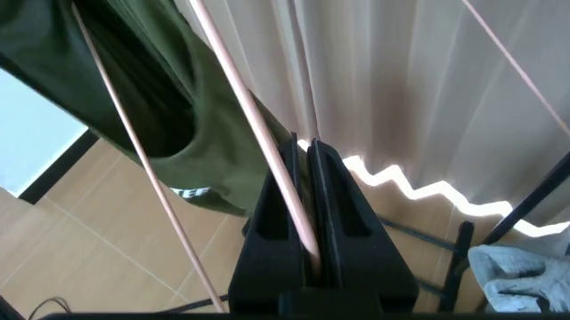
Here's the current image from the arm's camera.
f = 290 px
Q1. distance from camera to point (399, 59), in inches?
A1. Maybe 28.6 in.

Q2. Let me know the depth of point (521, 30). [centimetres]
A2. Somewhere near 56.5 cm.

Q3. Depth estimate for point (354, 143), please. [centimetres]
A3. That's 109.5 cm.

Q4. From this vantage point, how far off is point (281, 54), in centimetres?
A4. Somewhere near 86.3 cm.

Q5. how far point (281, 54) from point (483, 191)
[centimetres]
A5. Around 80.9 cm.

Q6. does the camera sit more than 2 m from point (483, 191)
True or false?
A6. false

